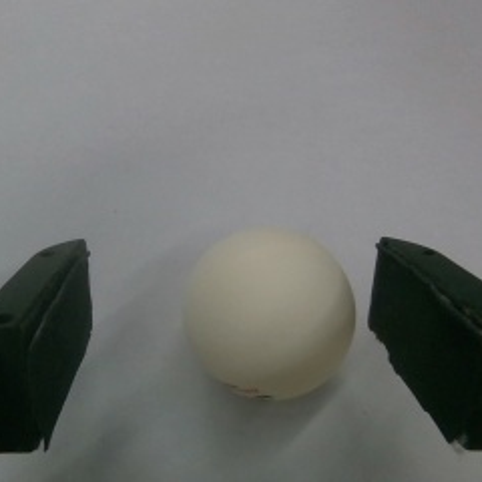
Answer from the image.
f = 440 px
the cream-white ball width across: 0.037 m
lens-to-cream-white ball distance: 0.087 m
